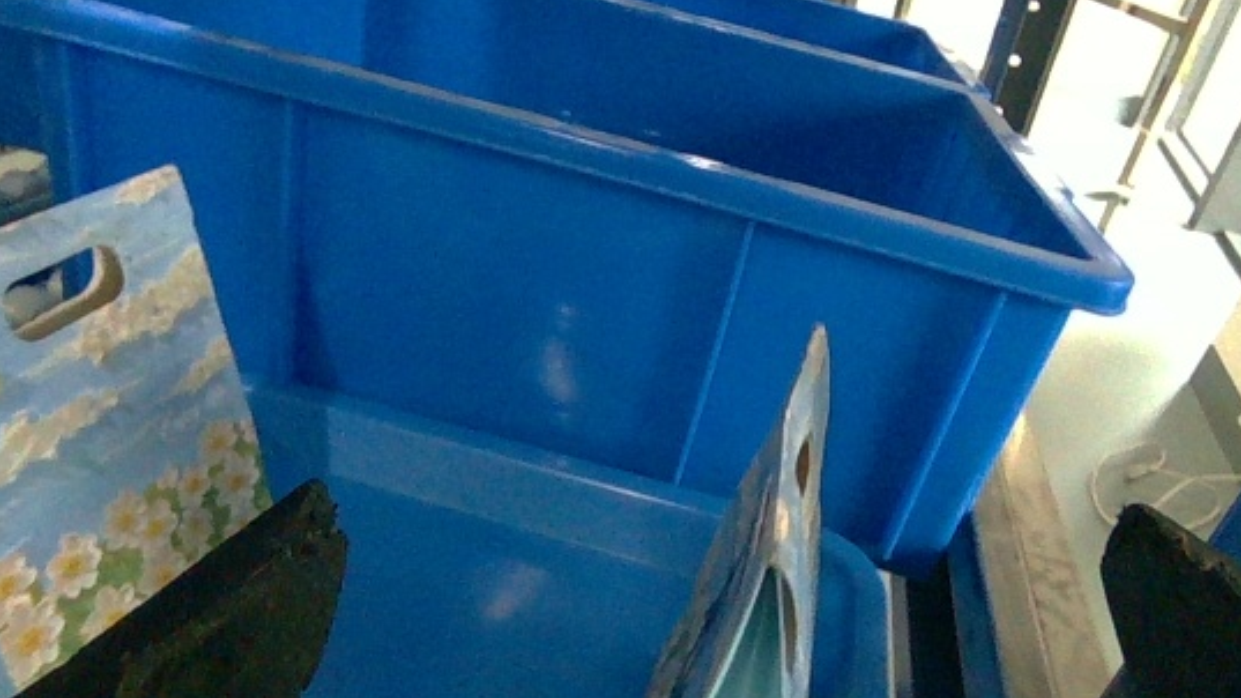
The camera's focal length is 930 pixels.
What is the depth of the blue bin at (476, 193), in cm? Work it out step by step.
Real size: about 41.8 cm
Edges: (38, 64), (1044, 362)
Apparent size = sqrt((1044 - 38)^2 + (362 - 64)^2) = 1049 px
Distance from the camera = focal length * real size / apparent size = 930 * 41.8 / 1049 = 37.1 cm
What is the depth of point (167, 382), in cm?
31.2
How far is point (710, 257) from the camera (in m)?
0.352
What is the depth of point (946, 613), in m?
0.409
